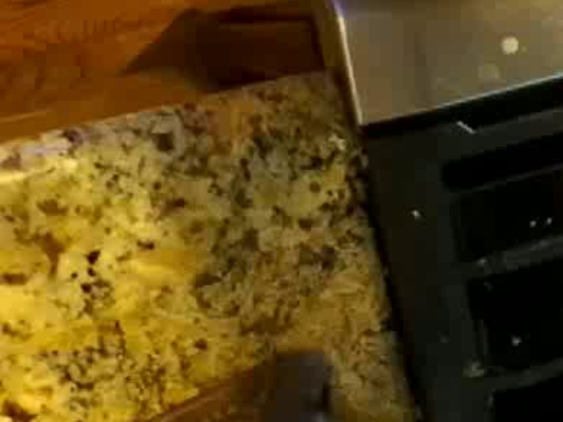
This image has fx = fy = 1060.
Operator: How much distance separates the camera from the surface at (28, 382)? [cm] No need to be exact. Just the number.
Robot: 50
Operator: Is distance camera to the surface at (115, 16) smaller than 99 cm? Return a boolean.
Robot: False
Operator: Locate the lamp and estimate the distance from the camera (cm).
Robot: Can't see any lamp.
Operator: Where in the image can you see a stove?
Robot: (557, 393)
